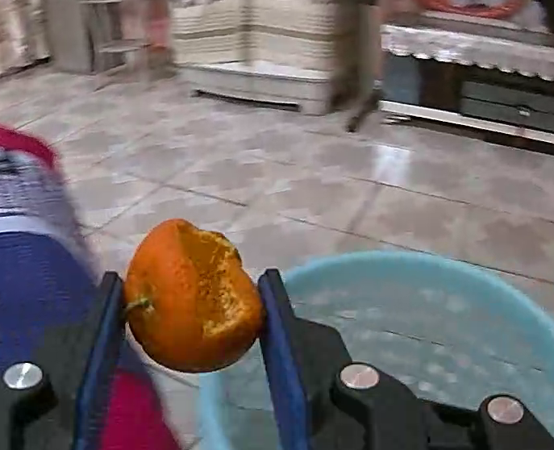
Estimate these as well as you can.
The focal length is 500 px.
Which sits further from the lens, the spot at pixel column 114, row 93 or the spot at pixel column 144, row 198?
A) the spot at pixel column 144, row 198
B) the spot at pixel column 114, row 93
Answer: B) the spot at pixel column 114, row 93
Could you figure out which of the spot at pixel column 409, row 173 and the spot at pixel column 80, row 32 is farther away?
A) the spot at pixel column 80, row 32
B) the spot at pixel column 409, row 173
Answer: A) the spot at pixel column 80, row 32
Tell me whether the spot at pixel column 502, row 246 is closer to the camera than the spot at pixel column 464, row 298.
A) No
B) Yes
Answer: A) No
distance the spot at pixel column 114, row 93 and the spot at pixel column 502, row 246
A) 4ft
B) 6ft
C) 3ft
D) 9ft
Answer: B) 6ft
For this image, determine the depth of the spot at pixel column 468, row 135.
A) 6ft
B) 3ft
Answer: A) 6ft
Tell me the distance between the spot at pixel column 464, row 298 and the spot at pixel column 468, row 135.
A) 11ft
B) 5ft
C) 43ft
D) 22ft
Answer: B) 5ft
